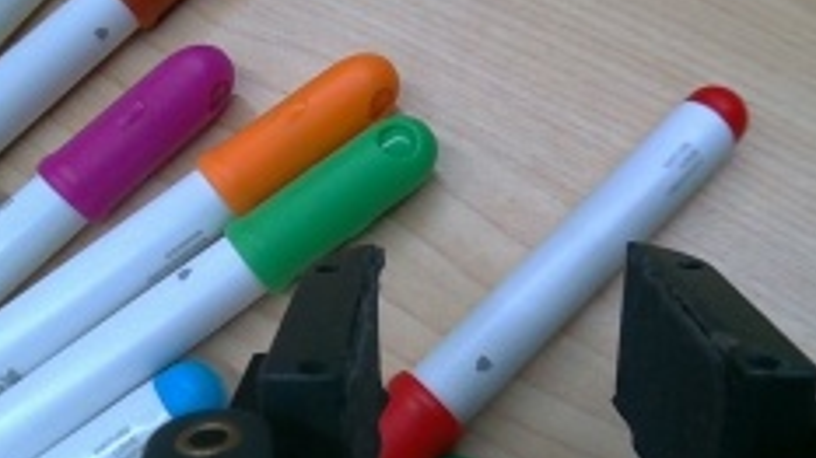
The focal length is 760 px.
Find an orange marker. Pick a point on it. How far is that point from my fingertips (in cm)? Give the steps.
Where the fingertips would meet: pixel (496, 309), depth ≈ 11.2 cm
Orange marker: pixel (341, 103), depth ≈ 16.4 cm
Forward = object depth − fingertip depth = 16.4 − 11.2 = 5.2 cm
Right of the fingertips ≈ -2.9 cm
Down from the fingertips ≈ -4.1 cm
Distance = √(forward² + right² + down²) = √(5.2² + (-2.9)² + (-4.1)²) = 7.2 cm
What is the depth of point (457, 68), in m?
0.180
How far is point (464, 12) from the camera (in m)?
0.186
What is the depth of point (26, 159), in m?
0.178
